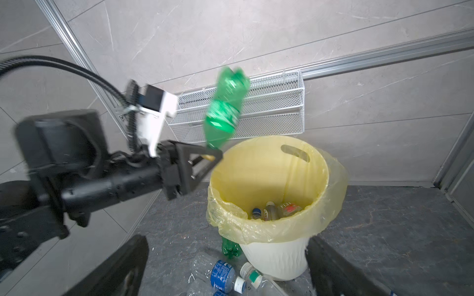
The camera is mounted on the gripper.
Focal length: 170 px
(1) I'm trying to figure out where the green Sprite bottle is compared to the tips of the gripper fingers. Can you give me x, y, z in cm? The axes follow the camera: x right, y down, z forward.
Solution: (0.2, -10.6, 16.3)
